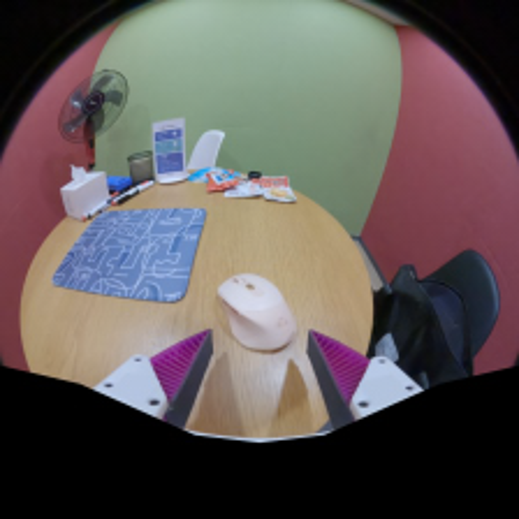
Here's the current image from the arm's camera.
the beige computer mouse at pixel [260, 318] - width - 6.2 centimeters
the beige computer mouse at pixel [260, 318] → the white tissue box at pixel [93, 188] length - 53.5 centimeters
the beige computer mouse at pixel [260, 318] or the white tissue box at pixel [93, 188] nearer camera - the beige computer mouse
